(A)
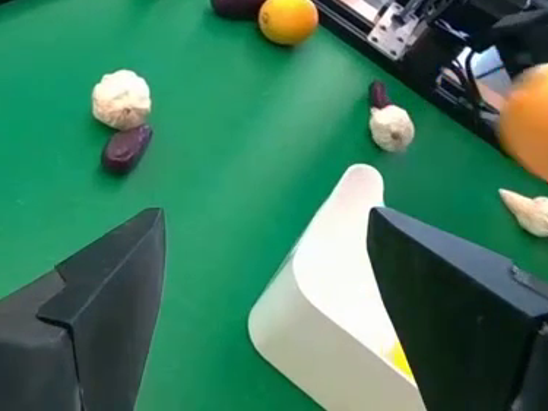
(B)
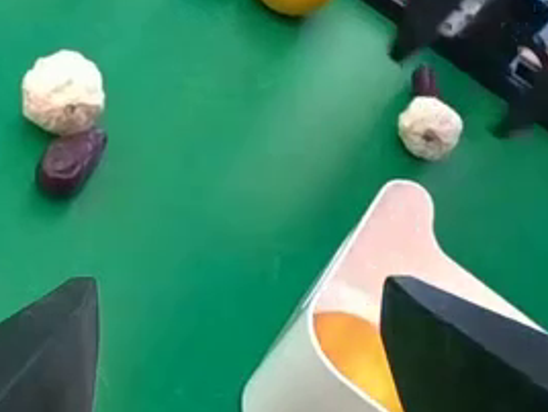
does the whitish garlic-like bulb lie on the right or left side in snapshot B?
Right.

